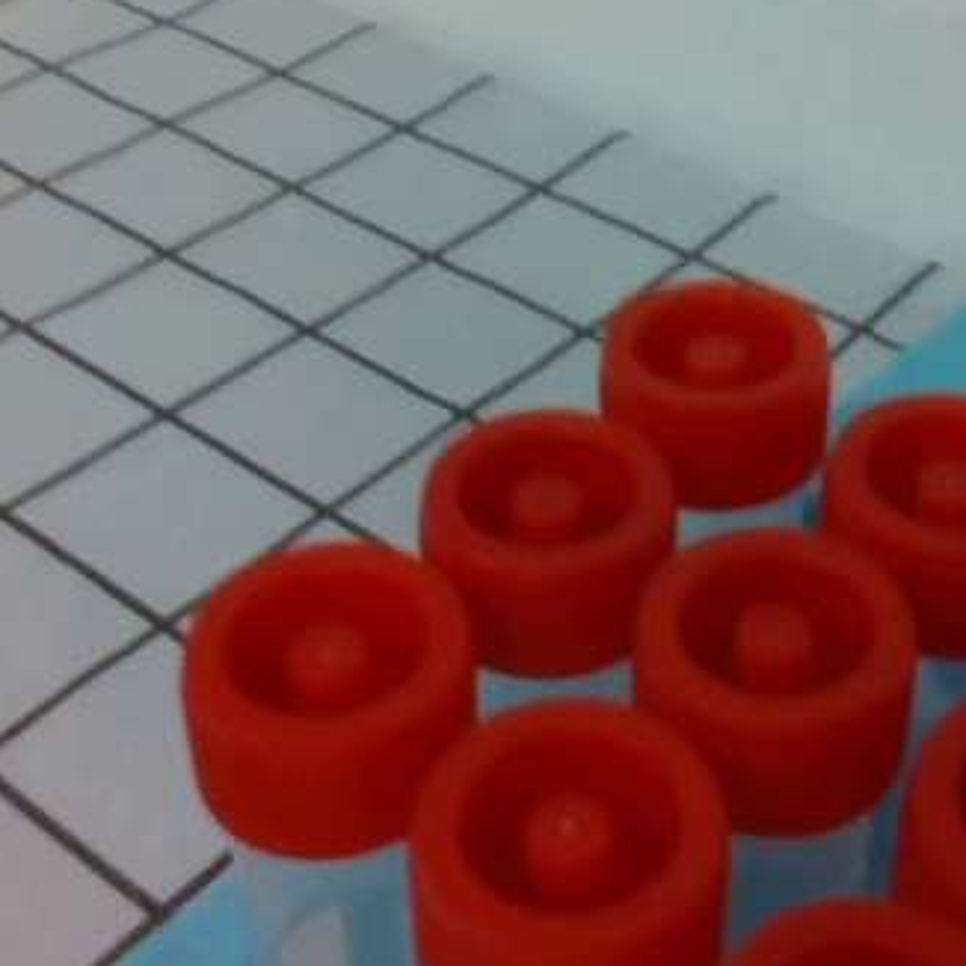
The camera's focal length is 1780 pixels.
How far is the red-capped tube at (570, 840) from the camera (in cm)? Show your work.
Real size ≈ 2.6 cm
Edges: (413, 840), (724, 840)
Size in pixels = 724 − 413 = 311 px
Distance = focal length × real size ÷ size in pixels = 1780 × 2.6 ÷ 311 = 14.9 cm
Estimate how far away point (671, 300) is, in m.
0.214
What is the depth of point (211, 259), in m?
0.407
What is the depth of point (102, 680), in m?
0.301
